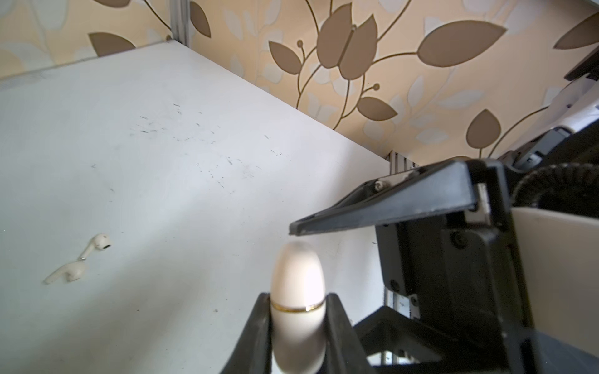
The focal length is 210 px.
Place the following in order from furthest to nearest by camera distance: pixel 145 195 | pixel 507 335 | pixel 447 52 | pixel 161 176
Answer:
pixel 447 52 → pixel 161 176 → pixel 145 195 → pixel 507 335

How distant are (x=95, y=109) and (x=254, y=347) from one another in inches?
19.31

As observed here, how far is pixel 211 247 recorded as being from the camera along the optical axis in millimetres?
292

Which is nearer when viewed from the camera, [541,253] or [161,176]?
[541,253]

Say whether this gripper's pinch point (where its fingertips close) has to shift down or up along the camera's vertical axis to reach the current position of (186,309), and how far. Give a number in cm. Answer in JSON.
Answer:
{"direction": "down", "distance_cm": 8.3}

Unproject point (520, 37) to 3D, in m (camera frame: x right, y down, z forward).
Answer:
(0.444, -0.281, 0.418)

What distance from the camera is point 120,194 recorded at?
29.4cm

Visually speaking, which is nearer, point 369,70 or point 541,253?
point 541,253

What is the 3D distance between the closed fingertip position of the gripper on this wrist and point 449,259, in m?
0.079

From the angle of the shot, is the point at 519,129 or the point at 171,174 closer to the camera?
the point at 171,174

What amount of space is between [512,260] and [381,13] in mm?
552

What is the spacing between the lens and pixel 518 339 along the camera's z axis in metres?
0.087

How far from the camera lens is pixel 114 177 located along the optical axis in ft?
1.004

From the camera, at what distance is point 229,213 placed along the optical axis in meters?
0.334

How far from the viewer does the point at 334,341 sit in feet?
0.217

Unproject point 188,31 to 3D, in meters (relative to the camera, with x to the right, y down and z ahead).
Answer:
(-0.337, -0.441, 0.633)

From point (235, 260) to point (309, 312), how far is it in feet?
0.796

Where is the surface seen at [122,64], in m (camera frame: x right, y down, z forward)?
(-0.391, -0.253, 0.462)

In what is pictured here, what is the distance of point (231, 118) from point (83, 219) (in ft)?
0.998

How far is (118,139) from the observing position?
0.345 metres

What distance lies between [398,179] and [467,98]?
1.823 ft

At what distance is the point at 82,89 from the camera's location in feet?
1.262

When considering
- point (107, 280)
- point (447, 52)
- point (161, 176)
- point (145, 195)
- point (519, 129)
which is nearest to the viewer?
point (107, 280)

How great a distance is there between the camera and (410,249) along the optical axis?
0.134m

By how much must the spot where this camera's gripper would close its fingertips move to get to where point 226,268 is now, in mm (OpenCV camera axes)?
(-97, 53, 189)

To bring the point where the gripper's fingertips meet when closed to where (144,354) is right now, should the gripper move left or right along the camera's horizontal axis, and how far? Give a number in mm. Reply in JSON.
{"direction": "left", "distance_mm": 154}

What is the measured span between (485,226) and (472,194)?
0.060 ft
